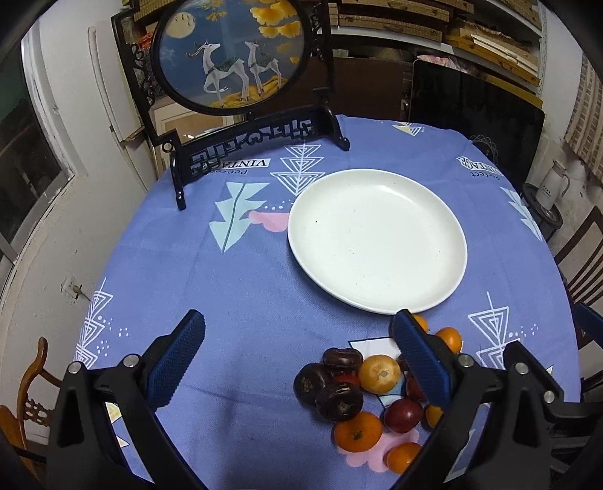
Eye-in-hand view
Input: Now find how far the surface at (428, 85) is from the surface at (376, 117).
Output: 1.450 meters
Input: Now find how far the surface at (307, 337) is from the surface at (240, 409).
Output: 0.111 meters
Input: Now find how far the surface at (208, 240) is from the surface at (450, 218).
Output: 0.377 meters
